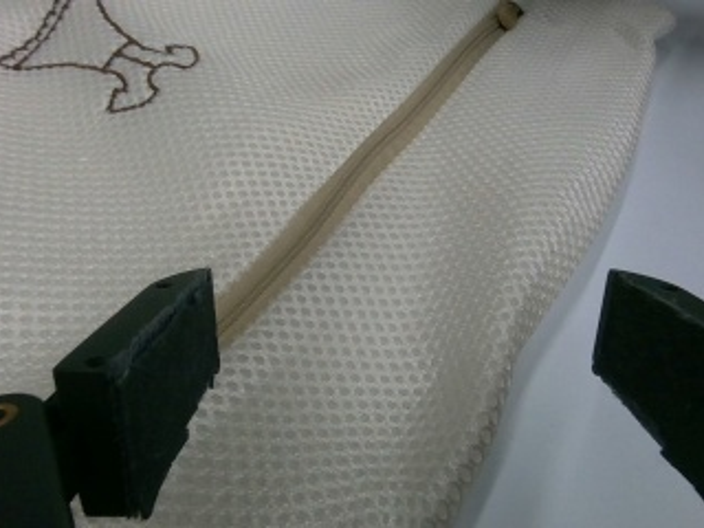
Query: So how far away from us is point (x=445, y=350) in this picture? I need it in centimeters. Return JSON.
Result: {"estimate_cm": 14.3}
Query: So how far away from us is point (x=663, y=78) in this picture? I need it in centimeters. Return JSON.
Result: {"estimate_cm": 24.1}
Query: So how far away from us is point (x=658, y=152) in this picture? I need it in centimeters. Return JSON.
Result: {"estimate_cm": 20.7}
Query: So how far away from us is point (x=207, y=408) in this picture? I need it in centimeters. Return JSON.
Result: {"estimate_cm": 11.9}
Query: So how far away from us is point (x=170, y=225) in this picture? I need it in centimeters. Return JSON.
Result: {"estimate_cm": 15.6}
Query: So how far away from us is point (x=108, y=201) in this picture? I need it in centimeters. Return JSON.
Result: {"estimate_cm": 15.9}
